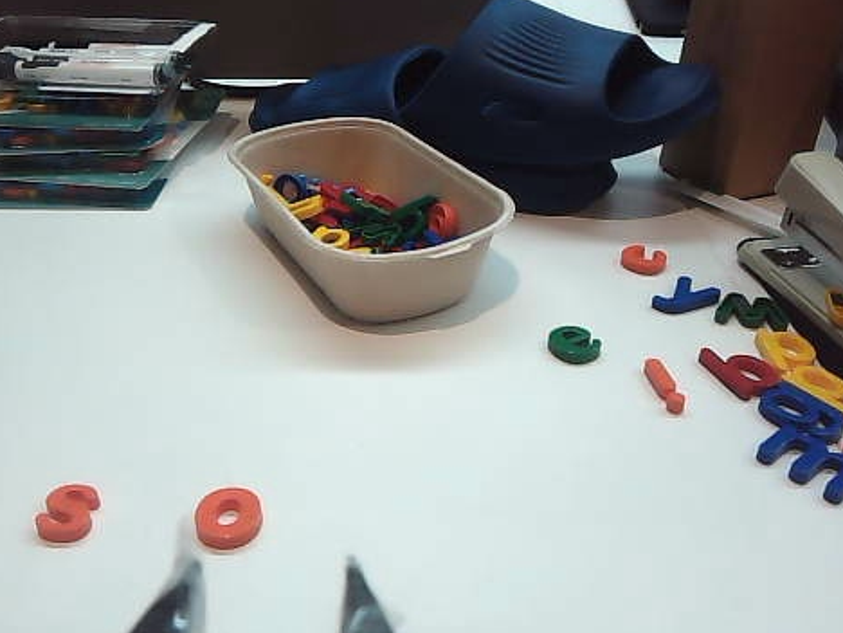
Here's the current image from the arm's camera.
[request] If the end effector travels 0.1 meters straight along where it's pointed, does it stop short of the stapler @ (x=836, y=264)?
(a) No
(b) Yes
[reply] b
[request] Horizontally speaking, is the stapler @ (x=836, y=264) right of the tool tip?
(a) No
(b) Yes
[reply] b
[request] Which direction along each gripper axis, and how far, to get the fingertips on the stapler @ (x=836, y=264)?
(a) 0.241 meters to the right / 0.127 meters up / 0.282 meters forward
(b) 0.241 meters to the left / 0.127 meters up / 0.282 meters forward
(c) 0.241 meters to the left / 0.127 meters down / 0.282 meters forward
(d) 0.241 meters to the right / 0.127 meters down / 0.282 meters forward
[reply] d
